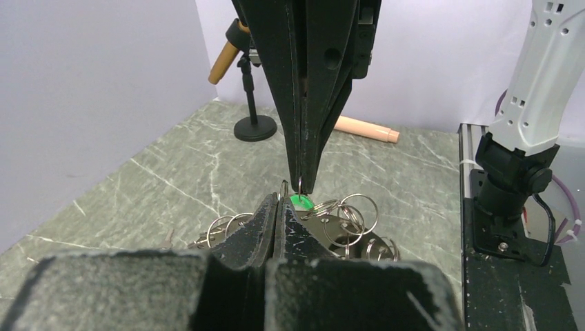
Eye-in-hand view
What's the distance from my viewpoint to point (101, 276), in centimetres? 3.2 centimetres
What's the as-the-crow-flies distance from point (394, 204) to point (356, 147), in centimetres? 18.7 centimetres
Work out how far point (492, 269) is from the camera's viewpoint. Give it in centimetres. 41.6 centimetres
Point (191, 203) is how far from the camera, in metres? 0.567 metres
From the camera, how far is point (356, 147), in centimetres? 67.6 centimetres
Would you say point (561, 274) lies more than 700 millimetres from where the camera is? no
